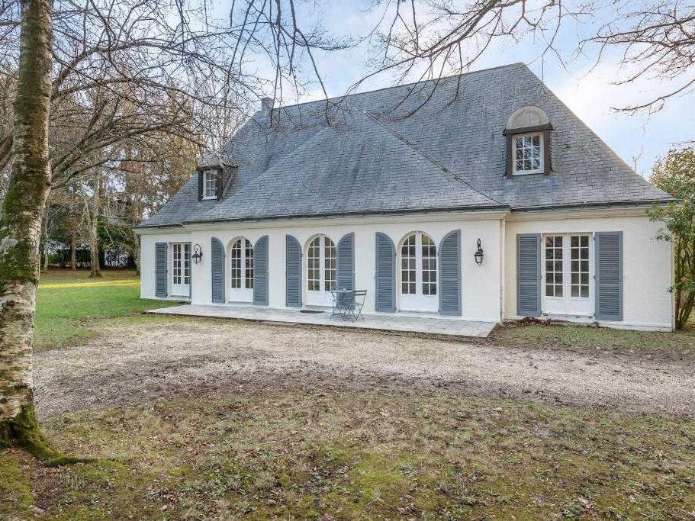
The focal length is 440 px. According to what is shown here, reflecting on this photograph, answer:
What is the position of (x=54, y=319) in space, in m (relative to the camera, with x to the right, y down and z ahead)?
(-7.76, 1.56, 11.37)

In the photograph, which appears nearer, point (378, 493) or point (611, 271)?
point (378, 493)

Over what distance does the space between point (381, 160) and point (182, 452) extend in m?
11.2

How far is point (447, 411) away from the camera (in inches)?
189

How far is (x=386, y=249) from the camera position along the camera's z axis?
39.8 ft

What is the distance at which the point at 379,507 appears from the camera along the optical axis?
2901mm

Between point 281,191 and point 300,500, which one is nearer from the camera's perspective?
point 300,500

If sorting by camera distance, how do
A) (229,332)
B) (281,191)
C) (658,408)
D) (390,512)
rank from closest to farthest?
(390,512) < (658,408) < (229,332) < (281,191)

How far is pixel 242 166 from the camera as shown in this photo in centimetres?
1715

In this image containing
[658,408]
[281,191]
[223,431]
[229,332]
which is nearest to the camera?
[223,431]

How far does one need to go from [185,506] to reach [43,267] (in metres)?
39.9

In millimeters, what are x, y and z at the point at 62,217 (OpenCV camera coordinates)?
(-21578, -3285, 32464)

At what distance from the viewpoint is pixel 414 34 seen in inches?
163

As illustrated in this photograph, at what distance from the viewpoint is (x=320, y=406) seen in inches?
194

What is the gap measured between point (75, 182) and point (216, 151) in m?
2.37

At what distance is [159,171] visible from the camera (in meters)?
7.03

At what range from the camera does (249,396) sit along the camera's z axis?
526 centimetres

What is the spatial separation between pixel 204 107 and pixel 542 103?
11.7m

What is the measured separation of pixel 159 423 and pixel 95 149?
3615mm

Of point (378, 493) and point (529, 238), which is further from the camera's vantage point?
point (529, 238)

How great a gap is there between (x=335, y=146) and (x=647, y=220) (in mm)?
9079

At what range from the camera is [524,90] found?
45.4 ft

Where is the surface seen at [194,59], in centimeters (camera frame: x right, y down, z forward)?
(-152, -198, 429)
